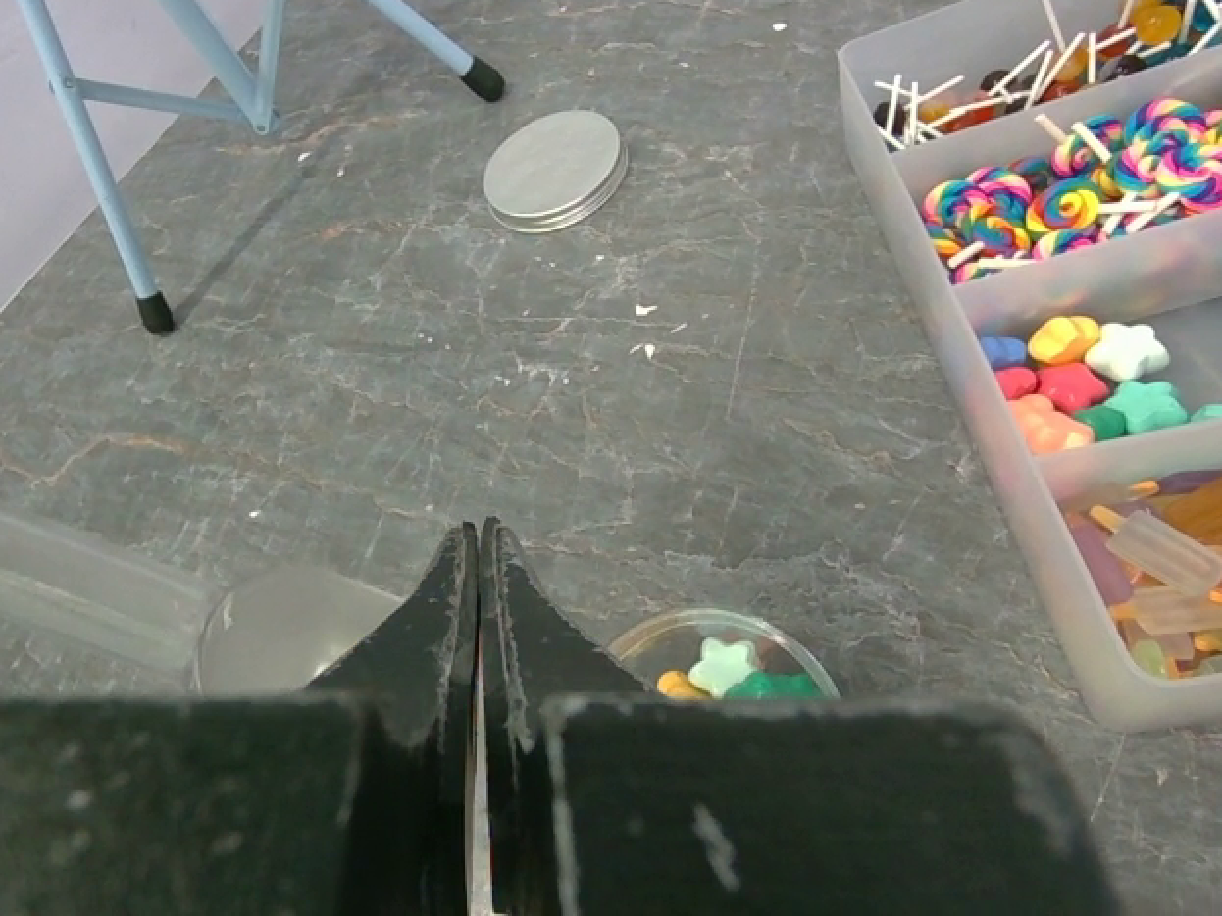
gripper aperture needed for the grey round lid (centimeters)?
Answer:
I'd say 8.1 centimeters.
